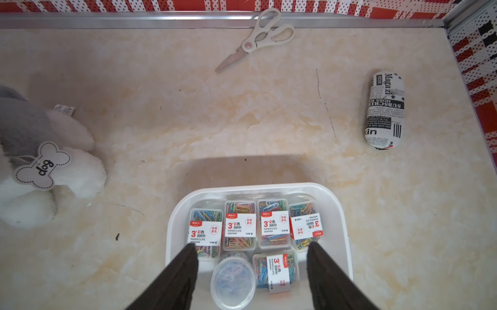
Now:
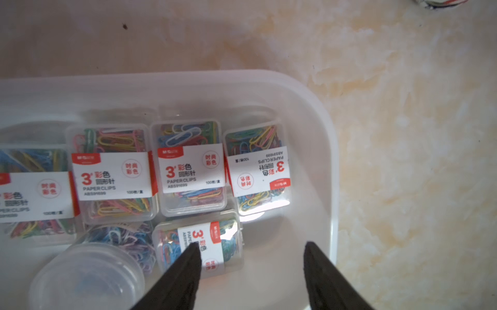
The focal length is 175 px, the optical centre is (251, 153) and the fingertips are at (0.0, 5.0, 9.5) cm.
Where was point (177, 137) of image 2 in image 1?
[268, 207]
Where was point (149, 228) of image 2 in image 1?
[250, 257]
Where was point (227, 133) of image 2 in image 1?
[290, 206]
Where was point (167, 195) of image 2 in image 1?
[262, 236]
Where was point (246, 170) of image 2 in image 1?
[300, 225]
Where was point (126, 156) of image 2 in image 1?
[247, 215]
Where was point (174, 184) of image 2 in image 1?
[266, 230]
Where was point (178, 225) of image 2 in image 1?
[265, 255]
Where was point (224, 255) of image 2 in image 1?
[290, 277]
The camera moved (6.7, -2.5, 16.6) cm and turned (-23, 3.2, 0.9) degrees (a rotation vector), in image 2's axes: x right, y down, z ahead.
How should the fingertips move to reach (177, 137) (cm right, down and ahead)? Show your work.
Same point in image 1: (268, 207)
Lens distortion: small
Corrected for the turn = (268, 207) rotated by (23, -3.2, -0.9) degrees = (258, 135)
Shift in x = 258 - 177 = 81 px
Pixels from centre = 258 - 251 = 7 px
Depth = (focal length * move right - pixels from centre * move ahead) / shift = (175 * 6.7 - 7 * 16.6) / 81 = (1172.5 - 116.2) / 81 = 1056.3 / 81 = 13.0 cm
Right of the camera = (x - centre x) * depth / focal length = (177 - 251) * 13.0 / 175 = -5.5 cm
Down from the camera = (y - centre y) * depth / focal length = (137 - 153) * 13.0 / 175 = -1.2 cm
From the fingertips = (right, down, depth) - fingertips = (-5.5, -1.2, 13.0) - (0.0, 5.0, 9.5) = (-5.5, -6.2, 3.5) cm
Between the fingers? no
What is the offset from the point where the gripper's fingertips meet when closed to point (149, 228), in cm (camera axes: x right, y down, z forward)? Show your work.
Same point in image 1: (250, 257)
Lens distortion: small
Corrected for the turn = (250, 257) rotated by (23, -3.2, -0.9) degrees = (242, 177)
Shift in x = 242 - 149 = 93 px
Pixels from centre = 242 - 251 = -9 px
Depth = (focal length * move right - pixels from centre * move ahead) / shift = (175 * 6.7 - (-9) * 16.6) / 93 = (1172.5 - (-149.4)) / 93 = 1321.9 / 93 = 14.2 cm
Right of the camera ~ -8.3 cm
Down from the camera ~ 5.7 cm
From the fingertips = (right, down, depth) - fingertips = (-8.3, 5.7, 14.2) - (0.0, 5.0, 9.5) = (-8.3, 0.7, 4.7) cm
Between the fingers? no
